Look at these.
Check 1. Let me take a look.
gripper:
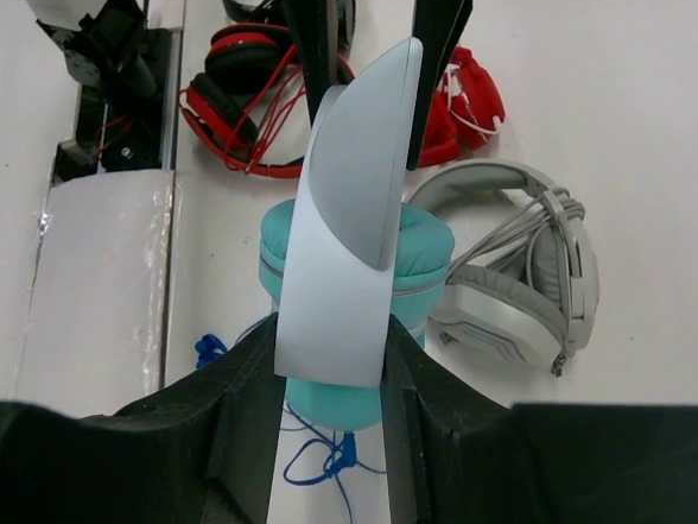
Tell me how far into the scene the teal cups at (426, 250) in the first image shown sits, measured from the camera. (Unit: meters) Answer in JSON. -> {"estimate_m": 0.169}
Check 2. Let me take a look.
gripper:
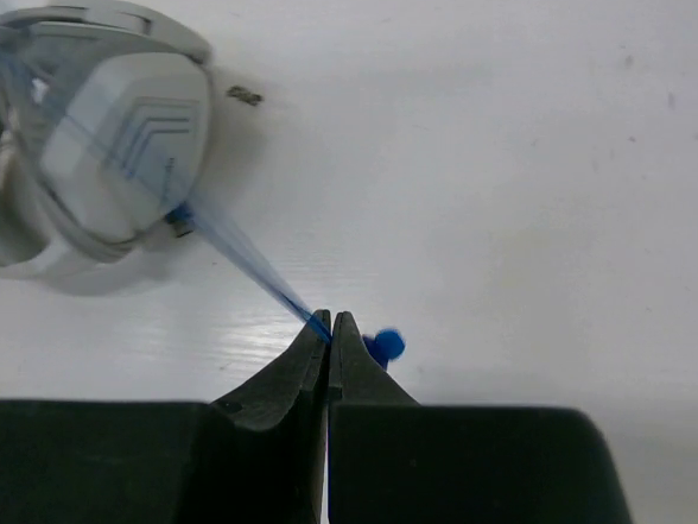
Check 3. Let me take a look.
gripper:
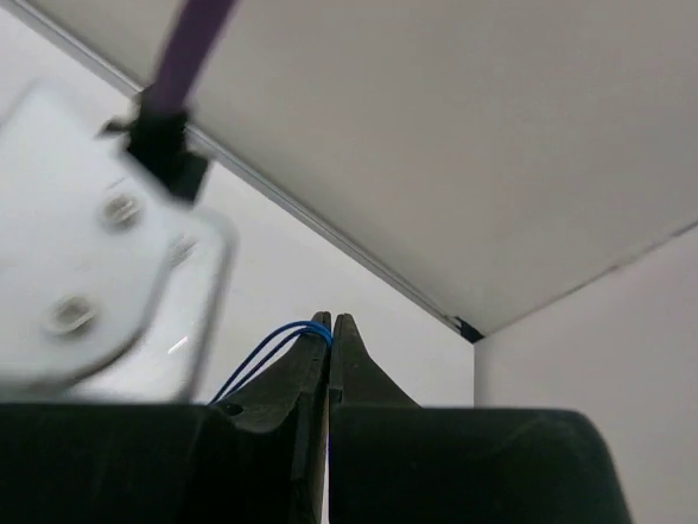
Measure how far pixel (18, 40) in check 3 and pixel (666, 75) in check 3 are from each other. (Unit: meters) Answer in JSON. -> {"estimate_m": 0.738}
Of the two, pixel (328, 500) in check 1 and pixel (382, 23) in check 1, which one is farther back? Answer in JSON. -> {"estimate": "pixel (382, 23) in check 1"}
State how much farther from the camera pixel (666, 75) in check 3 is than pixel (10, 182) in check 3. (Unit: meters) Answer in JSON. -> {"estimate_m": 0.428}
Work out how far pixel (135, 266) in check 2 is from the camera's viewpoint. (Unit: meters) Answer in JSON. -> {"estimate_m": 0.319}
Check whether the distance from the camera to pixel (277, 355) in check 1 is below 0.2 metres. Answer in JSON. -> {"estimate": true}
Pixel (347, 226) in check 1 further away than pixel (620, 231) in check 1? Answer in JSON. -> {"estimate": false}
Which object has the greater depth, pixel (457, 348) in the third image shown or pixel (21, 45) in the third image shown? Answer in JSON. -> {"estimate": "pixel (457, 348) in the third image shown"}
